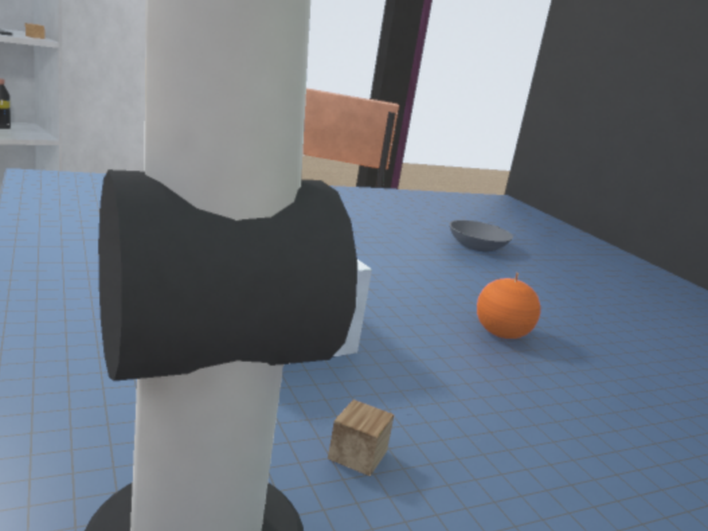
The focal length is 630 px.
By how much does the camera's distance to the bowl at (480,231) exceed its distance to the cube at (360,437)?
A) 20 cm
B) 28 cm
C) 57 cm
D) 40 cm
C
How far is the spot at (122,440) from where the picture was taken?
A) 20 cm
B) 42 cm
B
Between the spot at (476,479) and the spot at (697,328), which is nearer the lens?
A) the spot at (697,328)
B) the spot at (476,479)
B
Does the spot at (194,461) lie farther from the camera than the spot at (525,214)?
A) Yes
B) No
B
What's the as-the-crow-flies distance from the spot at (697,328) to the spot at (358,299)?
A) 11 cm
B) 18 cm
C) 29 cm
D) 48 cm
D
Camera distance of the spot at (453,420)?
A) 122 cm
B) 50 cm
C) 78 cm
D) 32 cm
B
